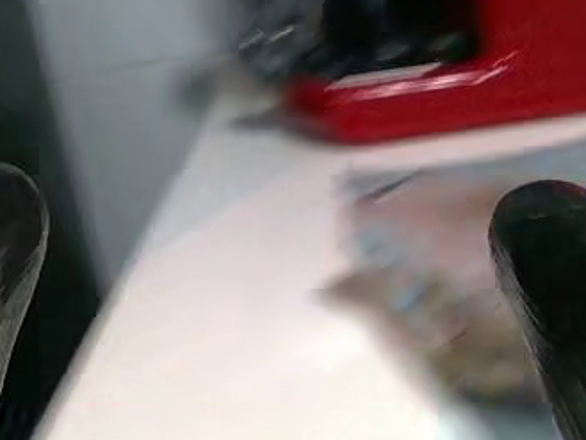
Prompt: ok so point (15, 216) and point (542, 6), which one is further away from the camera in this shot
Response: point (542, 6)

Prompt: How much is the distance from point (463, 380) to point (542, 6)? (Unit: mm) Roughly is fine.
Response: 297 millimeters

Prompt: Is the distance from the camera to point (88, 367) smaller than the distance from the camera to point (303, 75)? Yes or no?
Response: yes

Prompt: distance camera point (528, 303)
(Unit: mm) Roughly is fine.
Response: 95 millimeters

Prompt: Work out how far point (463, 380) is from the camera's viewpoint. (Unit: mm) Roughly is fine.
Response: 192 millimeters

